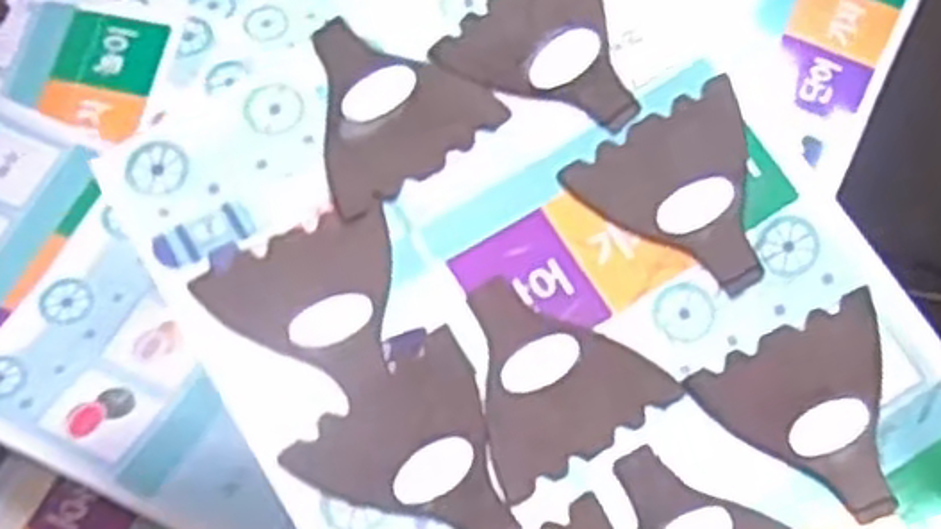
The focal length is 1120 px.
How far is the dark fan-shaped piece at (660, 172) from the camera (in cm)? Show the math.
Opposite edges: (638, 122), (742, 291)
Physical span ≈ 11.9 cm
Apparent span = sqrt((742 - 638)^2 + (291 - 122)^2) = 198 px
Distance = focal length * physical span / apparent span = 1120 * 11.9 / 198 = 67.3 cm
